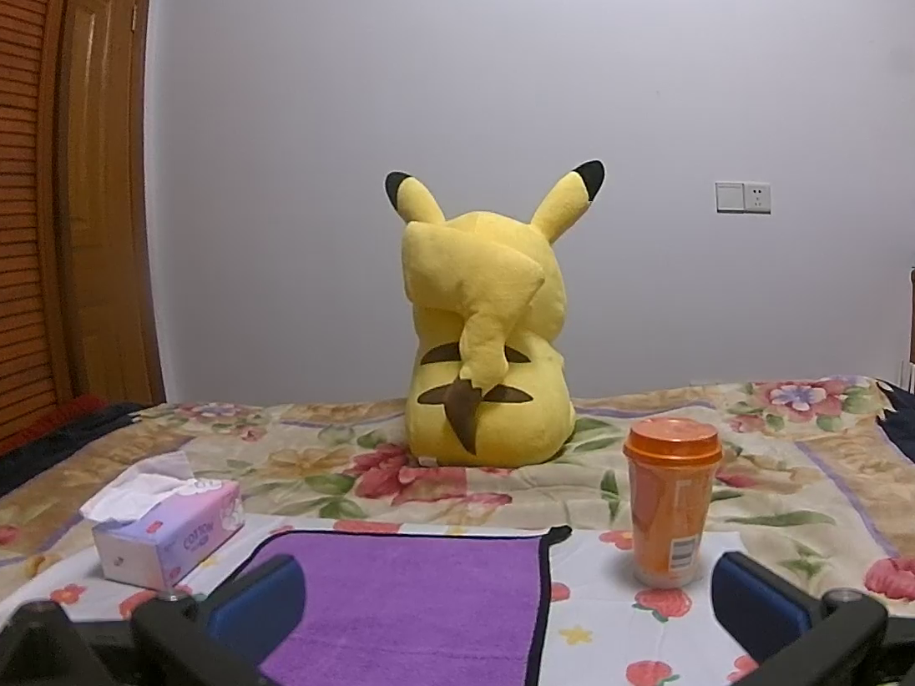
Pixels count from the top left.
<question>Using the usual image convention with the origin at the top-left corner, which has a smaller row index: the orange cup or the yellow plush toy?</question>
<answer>The yellow plush toy</answer>
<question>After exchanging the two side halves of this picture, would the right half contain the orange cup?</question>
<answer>No</answer>
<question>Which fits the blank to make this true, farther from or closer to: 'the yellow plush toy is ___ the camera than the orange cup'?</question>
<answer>Farther from</answer>
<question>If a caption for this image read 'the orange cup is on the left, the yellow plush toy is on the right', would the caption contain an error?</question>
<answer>Yes</answer>
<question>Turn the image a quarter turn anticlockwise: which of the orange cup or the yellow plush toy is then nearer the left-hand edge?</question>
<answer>The yellow plush toy</answer>
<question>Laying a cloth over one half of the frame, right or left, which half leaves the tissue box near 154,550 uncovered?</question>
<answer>Right</answer>
